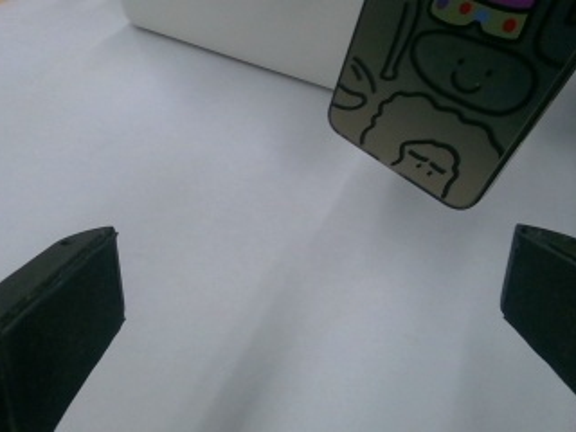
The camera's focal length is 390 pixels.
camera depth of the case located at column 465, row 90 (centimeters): 14.3
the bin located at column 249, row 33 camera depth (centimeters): 27.8
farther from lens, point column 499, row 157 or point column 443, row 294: point column 443, row 294
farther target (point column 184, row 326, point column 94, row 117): point column 94, row 117
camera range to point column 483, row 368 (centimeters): 17.6
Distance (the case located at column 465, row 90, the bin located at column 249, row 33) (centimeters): 18.5
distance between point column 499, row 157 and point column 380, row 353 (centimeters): 9.6
